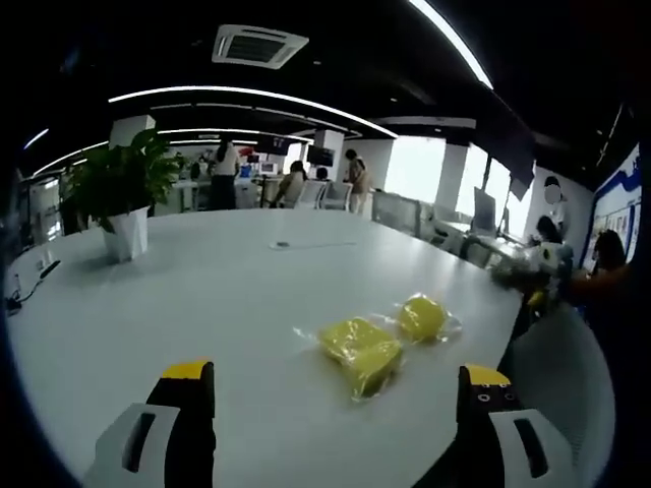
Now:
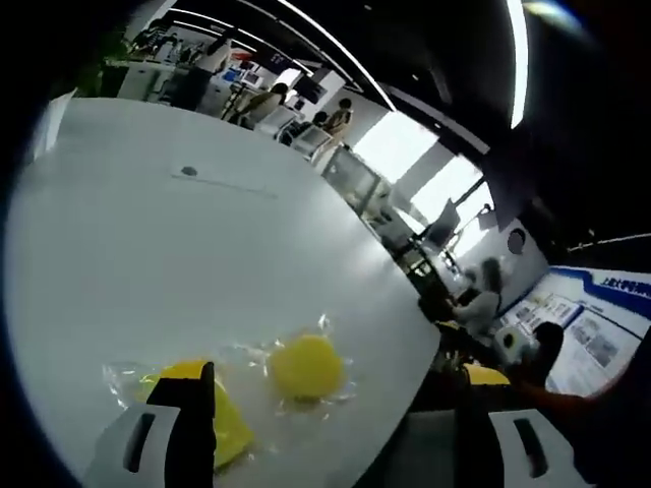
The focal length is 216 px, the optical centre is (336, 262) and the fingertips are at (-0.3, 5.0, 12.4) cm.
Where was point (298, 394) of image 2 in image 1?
[420, 336]
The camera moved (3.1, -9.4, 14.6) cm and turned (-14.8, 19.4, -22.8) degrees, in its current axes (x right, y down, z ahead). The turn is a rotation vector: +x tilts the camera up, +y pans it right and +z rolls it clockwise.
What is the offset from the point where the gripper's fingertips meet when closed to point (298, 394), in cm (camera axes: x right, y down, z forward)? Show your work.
Same point in image 1: (420, 336)
Lens distortion: too large to triangulate
Estimated depth: about 20.5 cm
Right of the camera: about -4.2 cm
Down from the camera: about 14.7 cm
From the fingertips = (right, down, depth) - fingertips = (-4.2, 14.7, 20.5) - (-0.3, 5.0, 12.4) = (-3.9, 9.7, 8.1) cm
Between the fingers? no
